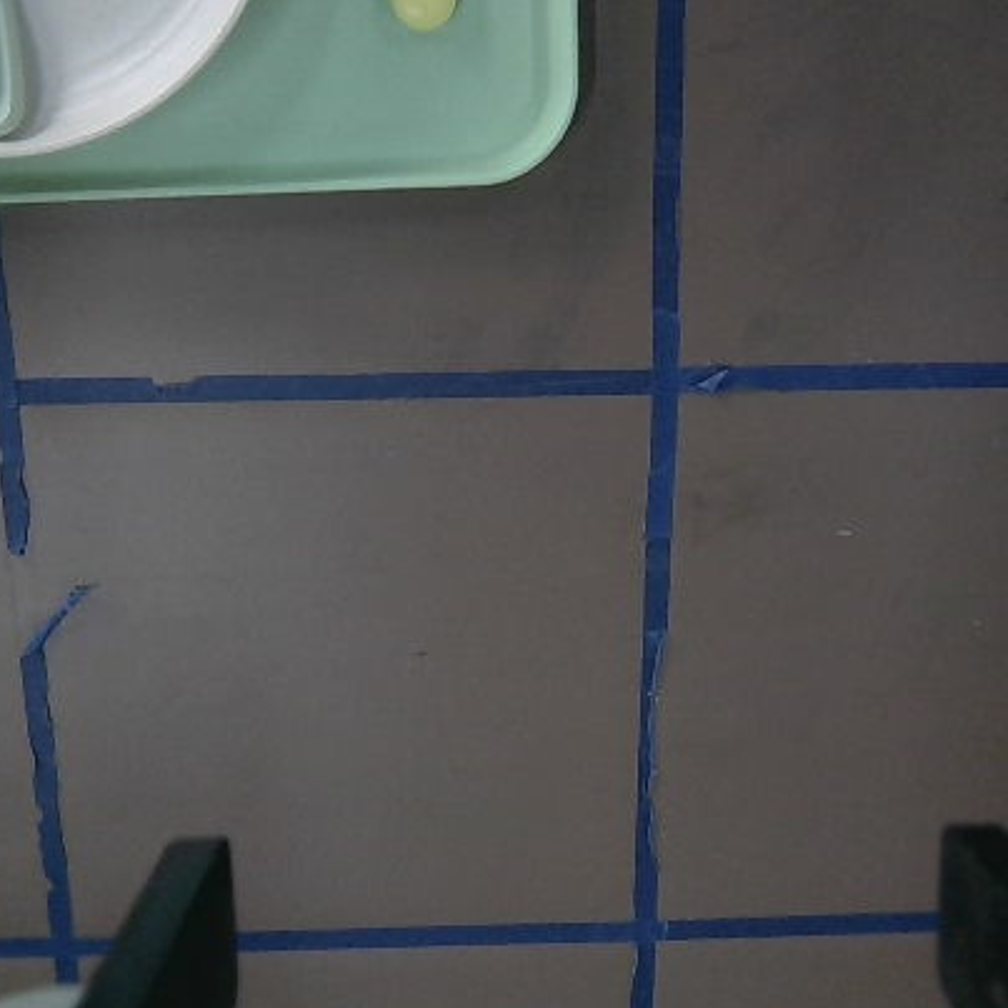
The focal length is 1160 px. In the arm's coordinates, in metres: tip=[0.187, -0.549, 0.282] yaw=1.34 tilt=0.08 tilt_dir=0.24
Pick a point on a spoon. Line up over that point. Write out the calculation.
Spoon: pixel (1, 88)
Where the gripper would land: (503, 464)
Error right in the image ≈ -0.170 m
Error up in the image ≈ 0.139 m
Image right, in the arm's axes = (cos(yaw), sin(yaw)) = (cos(1.34), sin(1.34)) = (0.229, 0.973)
Image up, in the arm's axes = (-sin(yaw), cos(yaw)) = (-0.973, 0.229)
Move = error right * image right + error up * image up = -0.170 * (0.229, 0.973) + 0.139 * (-0.973, 0.229) = (-0.174, -0.134) m
Target = tip + move = (0.187, -0.549) + (-0.174, -0.134) = (0.013, -0.683) m
Distance to move = sqrt((-0.174)^2 + (-0.134)^2) = 0.220 m
Lined up to begin with (within 0.02 m)? 0.220 >= 0.02, so no
